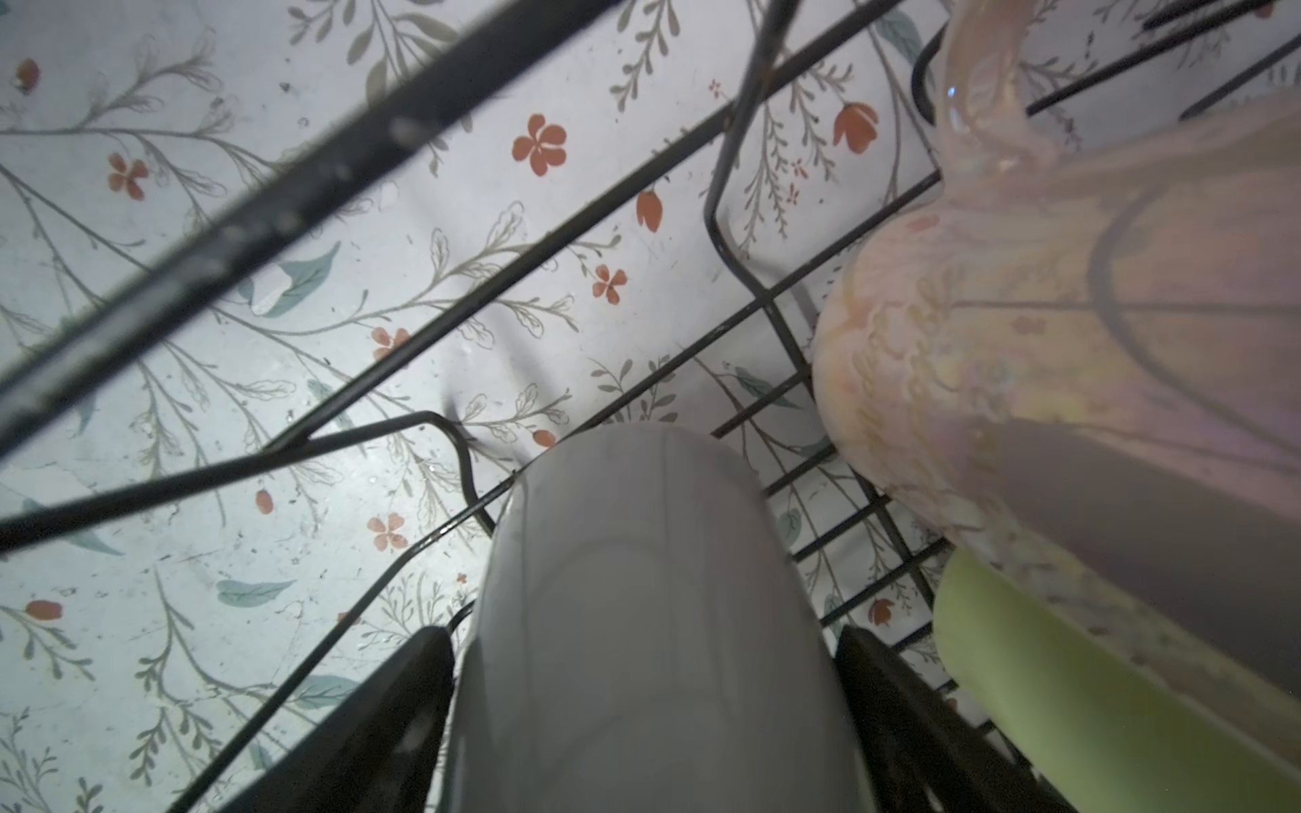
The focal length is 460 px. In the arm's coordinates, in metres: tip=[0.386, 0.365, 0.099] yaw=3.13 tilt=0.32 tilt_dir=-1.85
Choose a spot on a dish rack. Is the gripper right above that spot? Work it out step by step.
Dish rack: pixel (530, 29)
Where the gripper would land: (623, 506)
Gap right in the picture ≈ -0.013 m
Gap up in the picture ≈ 0.088 m
Picture right, in the arm's axes = (cos(yaw), sin(yaw)) = (cos(3.13), sin(3.13)) = (-1.000, 0.012)
Picture up, in the arm's axes = (-sin(yaw), cos(yaw)) = (-0.012, -1.000)
Move = gap right * picture right + gap up * picture up = -0.013 * (-1.000, 0.012) + 0.088 * (-0.012, -1.000) = (0.012, -0.088) m
Goal = tip + move = (0.386, 0.365) + (0.012, -0.088) = (0.398, 0.277) m
Length of the move = sqrt(0.012^2 + (-0.088)^2) = 0.089 m
Lined up (within 0.02 m)? 0.089 >= 0.02, so no
